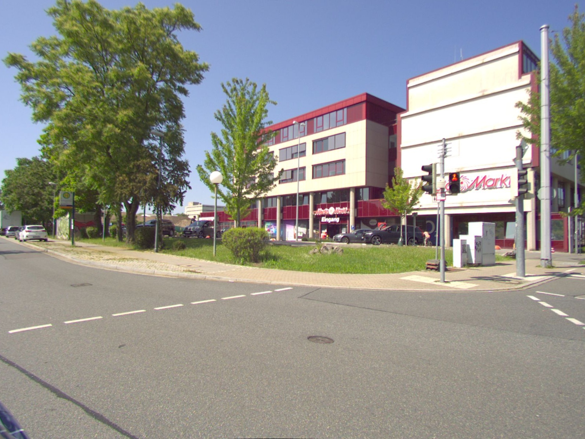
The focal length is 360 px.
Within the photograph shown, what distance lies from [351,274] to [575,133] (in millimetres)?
12574

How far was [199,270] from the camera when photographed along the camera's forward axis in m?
11.2

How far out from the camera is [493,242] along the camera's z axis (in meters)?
14.7

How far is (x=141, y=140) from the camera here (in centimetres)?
2141

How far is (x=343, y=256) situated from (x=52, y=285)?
8.73m

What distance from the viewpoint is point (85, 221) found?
36645mm

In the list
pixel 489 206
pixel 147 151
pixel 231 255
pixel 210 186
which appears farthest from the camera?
pixel 489 206

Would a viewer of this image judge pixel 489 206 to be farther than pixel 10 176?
No

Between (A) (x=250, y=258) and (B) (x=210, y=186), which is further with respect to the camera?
(B) (x=210, y=186)

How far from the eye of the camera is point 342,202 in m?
52.9

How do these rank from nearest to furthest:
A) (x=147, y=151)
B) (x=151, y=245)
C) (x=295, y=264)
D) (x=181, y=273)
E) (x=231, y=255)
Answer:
(x=181, y=273) → (x=295, y=264) → (x=231, y=255) → (x=147, y=151) → (x=151, y=245)

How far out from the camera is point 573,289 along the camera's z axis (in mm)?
9163

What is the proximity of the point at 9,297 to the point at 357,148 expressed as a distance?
143 feet

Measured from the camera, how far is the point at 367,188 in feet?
154

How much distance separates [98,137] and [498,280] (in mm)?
17920

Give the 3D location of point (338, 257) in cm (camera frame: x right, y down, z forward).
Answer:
(161, 128, 1281)

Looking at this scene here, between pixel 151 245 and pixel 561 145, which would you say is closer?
pixel 561 145

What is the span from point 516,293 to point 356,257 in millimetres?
5752

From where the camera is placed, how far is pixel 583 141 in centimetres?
1622

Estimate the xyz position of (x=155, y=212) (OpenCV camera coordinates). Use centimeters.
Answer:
(-745, -37, 1947)

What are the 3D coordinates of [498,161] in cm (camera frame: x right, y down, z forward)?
(1933, -533, 3528)

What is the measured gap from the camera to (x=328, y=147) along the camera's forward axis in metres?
50.6

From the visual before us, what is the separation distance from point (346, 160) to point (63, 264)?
39.3m
